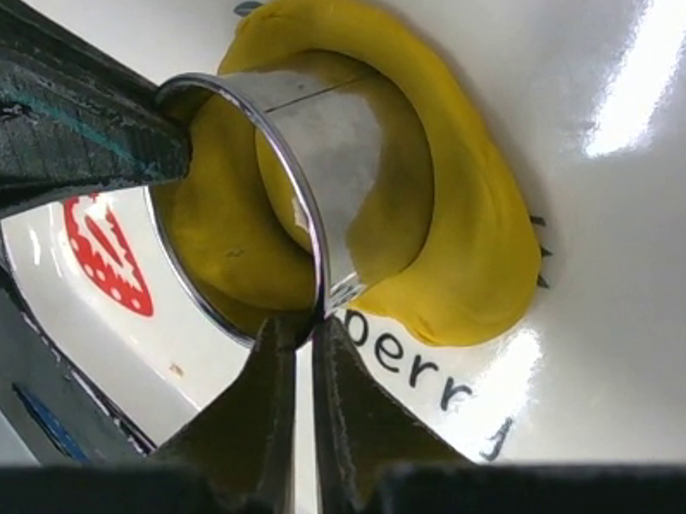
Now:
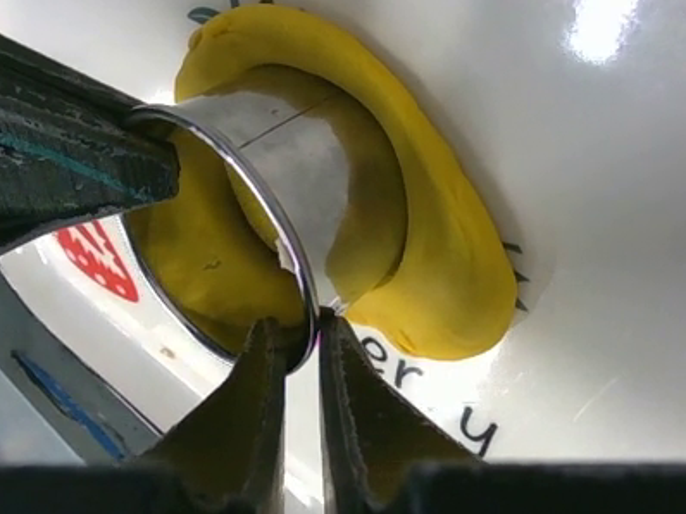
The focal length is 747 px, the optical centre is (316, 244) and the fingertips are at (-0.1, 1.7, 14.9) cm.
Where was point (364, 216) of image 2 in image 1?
[389, 195]
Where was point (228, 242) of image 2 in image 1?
[253, 231]
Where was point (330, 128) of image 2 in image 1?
[361, 102]
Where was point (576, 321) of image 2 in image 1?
[596, 303]
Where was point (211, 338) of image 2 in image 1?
[227, 320]
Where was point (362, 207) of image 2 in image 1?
[388, 186]
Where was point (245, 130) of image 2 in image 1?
[271, 98]
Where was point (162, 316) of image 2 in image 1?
[175, 325]
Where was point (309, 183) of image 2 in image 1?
[332, 152]
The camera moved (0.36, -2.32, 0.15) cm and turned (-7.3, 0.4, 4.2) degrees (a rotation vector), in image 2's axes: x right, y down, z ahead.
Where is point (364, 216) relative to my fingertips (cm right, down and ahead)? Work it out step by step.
Match in image 1: (389, 195)
Lens distortion: small
Corrected for the turn = (389, 195) rotated by (7.3, -0.4, -4.2) degrees = (378, 93)
Shift in y = 93 − 216 = -123 px
Pixels from centre = 93 − 244 = -151 px
Depth = (focal length × move down − pixels from centre × move ahead) ÷ shift = (747 × (-2.32) − (-151) × 0.15) ÷ (-123) = (-1733.04 − (-22.65)) ÷ (-123) = -1710.39 ÷ (-123) = 13.9 cm
Right of the camera = (x − centre x) × depth ÷ focal length = (364 − 316) × 13.9 ÷ 747 = 0.9 cm
Down from the camera = (y − centre y) × depth ÷ focal length = (216 − 244) × 13.9 ÷ 747 = -0.5 cm
From the fingertips = (right, down, depth) − fingertips = (0.9, -0.5, 13.9) − (-0.1, 1.7, 14.9) = (1.0, -2.2, -1.0) cm
Would closing now pinch that exact spot? no
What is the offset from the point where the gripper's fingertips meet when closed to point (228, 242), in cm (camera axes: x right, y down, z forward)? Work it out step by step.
Match in image 1: (253, 231)
Lens distortion: small
Corrected for the turn = (253, 231) rotated by (7.3, -0.4, -4.2) degrees = (243, 140)
Shift in y = 140 − 242 = -102 px
Pixels from centre = 140 − 244 = -104 px
Depth = (focal length × move down − pixels from centre × move ahead) ÷ shift = (747 × (-2.32) − (-104) × 0.15) ÷ (-102) = (-1733.04 − (-15.6)) ÷ (-102) = -1717.44 ÷ (-102) = 16.8 cm
Right of the camera = (x − centre x) × depth ÷ focal length = (228 − 316) × 16.8 ÷ 747 = -2.0 cm
Down from the camera = (y − centre y) × depth ÷ focal length = (242 − 244) × 16.8 ÷ 747 = 0.0 cm
From the fingertips = (right, down, depth) − fingertips = (-2.0, 0.0, 16.8) − (-0.1, 1.7, 14.9) = (-1.9, -1.7, 1.9) cm
Would closing now pinch that exact spot? no
